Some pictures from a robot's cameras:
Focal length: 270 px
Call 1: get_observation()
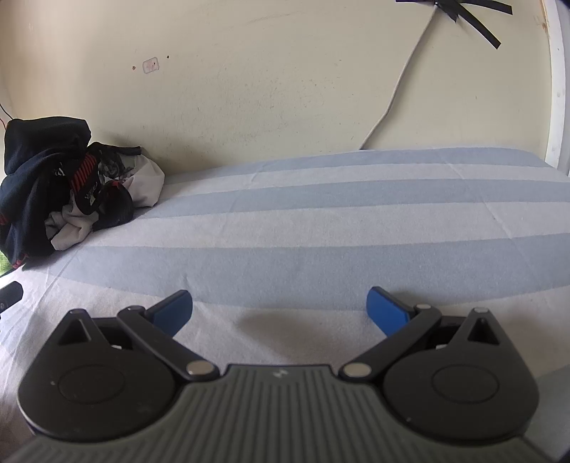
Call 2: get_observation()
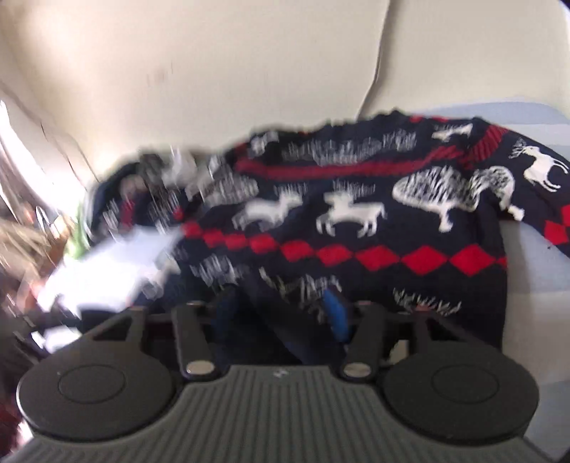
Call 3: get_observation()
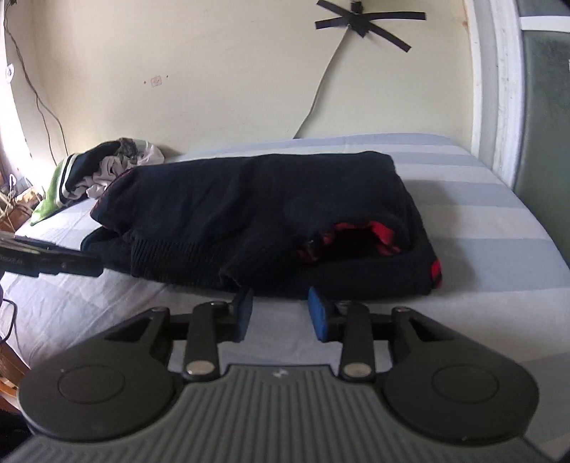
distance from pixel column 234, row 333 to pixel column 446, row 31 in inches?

22.5 inches

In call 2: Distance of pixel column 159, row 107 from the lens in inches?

22.5 inches

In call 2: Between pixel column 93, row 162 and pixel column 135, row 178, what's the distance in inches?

22.2 inches

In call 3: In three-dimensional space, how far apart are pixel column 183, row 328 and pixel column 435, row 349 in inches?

3.2 inches

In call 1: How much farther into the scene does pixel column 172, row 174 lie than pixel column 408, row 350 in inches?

18.1 inches

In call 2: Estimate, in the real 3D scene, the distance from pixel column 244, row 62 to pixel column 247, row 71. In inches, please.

0.7 inches

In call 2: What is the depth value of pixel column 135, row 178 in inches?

19.6 inches

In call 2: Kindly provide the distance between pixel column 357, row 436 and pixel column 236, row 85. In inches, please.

20.8 inches

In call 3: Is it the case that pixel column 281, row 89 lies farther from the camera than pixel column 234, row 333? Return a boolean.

true

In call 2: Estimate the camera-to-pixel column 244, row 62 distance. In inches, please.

15.8 inches

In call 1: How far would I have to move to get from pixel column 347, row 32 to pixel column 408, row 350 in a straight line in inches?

16.5 inches

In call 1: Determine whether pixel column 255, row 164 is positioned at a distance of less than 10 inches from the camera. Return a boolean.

false

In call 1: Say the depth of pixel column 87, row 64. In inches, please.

16.4 inches

